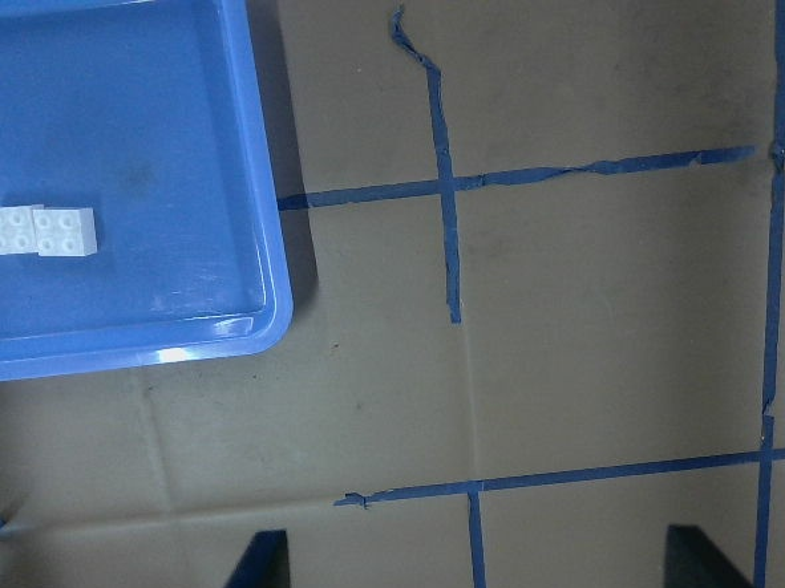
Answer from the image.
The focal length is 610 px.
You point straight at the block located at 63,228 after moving 26.3 centimeters left and 9.5 centimeters up.
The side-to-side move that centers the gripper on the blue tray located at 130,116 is 21.7 centimeters left.
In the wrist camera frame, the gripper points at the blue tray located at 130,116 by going up.
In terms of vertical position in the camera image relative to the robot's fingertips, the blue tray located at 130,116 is further up.
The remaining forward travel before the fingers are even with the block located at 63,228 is 27.1 centimeters.
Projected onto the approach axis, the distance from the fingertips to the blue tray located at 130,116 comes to 27.9 centimeters.
